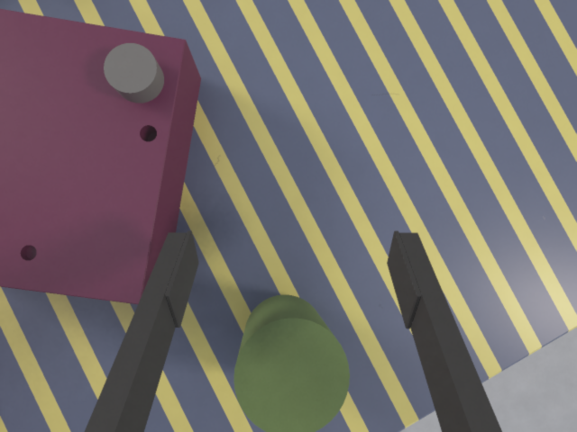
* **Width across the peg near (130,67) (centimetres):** 2.3
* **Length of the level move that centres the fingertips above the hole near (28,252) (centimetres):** 11.9
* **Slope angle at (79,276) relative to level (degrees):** 0
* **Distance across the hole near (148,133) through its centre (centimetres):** 0.8
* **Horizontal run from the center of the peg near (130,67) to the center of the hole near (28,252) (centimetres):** 9.5
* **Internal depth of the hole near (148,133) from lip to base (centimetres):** 1.1
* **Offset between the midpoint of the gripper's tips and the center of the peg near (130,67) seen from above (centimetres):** 10.7
